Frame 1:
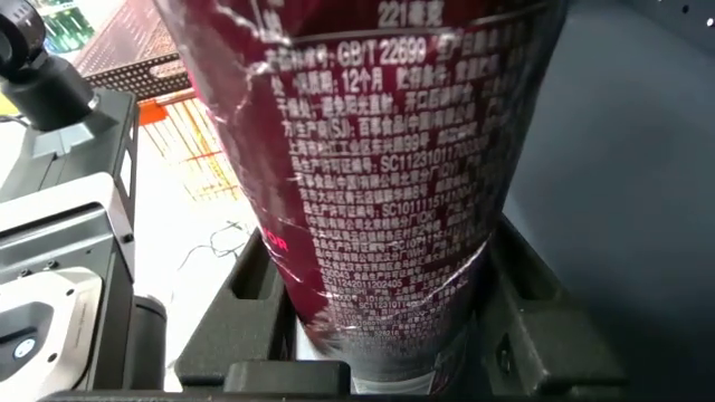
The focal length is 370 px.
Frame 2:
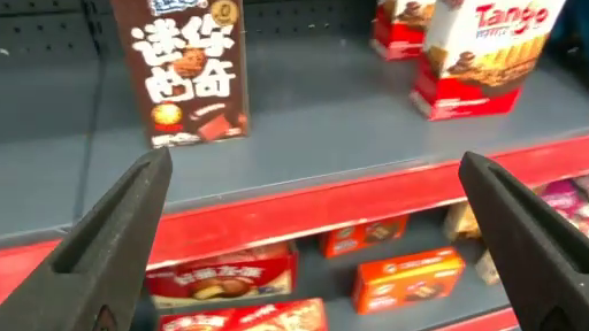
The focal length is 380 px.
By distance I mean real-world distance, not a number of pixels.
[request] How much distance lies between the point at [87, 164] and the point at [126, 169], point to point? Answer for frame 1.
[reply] Around 40 mm.
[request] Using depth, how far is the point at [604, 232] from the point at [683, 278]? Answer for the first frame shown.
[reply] Around 35 mm.
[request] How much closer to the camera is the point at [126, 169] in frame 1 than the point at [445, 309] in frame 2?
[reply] 213 mm.
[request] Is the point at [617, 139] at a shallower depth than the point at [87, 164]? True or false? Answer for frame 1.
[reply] True.
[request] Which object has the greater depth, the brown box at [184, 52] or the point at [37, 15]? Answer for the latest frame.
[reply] The point at [37, 15].
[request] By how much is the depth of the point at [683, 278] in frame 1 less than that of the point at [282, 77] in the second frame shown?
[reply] 283 mm.
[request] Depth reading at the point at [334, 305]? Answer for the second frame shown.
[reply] Around 660 mm.
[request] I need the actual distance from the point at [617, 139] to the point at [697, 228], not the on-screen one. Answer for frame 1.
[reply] Around 69 mm.
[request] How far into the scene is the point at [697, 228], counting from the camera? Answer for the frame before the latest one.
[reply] Around 178 mm.
